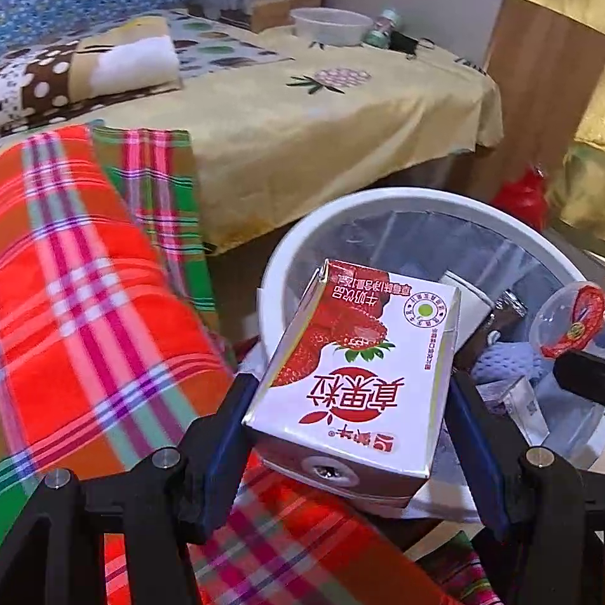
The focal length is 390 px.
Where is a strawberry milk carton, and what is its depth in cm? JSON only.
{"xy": [360, 380], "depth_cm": 10.7}
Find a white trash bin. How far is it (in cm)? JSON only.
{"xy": [296, 247], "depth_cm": 23.9}
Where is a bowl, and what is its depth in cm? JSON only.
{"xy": [331, 25], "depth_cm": 85.6}
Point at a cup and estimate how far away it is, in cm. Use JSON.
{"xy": [572, 323], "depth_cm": 17.0}
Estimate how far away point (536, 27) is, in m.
0.726
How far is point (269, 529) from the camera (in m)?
0.126
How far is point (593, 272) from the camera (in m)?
0.965
